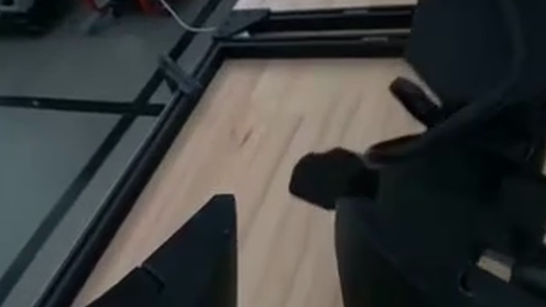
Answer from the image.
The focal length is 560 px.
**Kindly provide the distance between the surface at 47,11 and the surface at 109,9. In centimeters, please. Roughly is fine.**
About 48 centimeters.

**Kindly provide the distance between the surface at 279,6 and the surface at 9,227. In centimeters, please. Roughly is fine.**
About 157 centimeters.

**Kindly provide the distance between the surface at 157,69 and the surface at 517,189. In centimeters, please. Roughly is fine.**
About 224 centimeters.

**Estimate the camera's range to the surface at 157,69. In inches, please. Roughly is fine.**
About 94 inches.

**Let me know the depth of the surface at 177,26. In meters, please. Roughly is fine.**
About 2.59 meters.

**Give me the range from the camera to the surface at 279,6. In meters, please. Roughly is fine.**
About 0.75 meters.

